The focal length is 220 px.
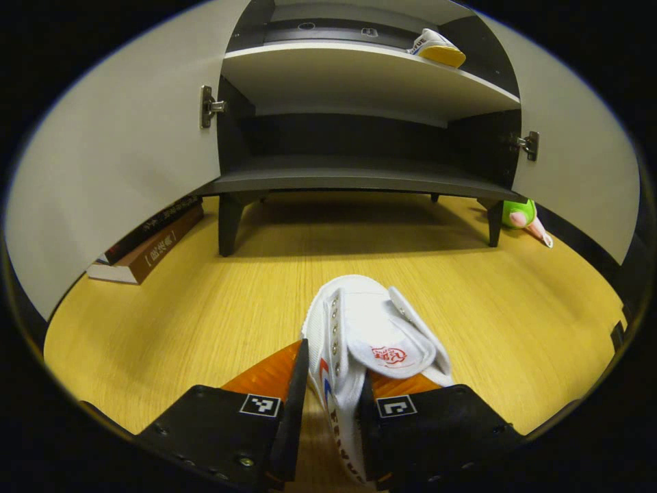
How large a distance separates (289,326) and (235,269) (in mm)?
126

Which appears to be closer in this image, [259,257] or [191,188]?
[191,188]

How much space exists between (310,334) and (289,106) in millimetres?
466

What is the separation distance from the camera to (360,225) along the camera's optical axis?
369 millimetres

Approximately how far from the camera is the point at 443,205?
46.4cm

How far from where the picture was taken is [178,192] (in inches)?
6.09

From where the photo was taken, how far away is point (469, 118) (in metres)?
0.314

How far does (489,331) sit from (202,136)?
0.378 meters

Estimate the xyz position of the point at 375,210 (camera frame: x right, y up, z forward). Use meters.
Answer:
(0.093, 0.082, 0.425)

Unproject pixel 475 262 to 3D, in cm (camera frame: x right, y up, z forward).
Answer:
(21.4, -2.6, 26.7)

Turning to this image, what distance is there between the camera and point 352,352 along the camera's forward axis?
0.111 meters

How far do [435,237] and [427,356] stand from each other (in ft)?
0.890

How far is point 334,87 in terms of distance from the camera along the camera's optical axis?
28.5cm

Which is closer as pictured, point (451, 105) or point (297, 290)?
point (297, 290)

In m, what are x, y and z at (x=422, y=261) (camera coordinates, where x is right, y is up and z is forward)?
(0.127, -0.023, 0.276)

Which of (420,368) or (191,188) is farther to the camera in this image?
(191,188)

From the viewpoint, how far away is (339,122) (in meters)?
0.398

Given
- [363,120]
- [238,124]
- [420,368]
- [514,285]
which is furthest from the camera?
[363,120]

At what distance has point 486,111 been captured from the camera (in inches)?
9.94

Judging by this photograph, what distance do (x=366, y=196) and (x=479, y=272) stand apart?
1.075ft

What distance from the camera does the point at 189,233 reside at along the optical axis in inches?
14.04

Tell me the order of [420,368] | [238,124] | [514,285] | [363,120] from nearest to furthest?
[420,368] → [514,285] → [238,124] → [363,120]

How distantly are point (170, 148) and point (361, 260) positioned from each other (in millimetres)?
260
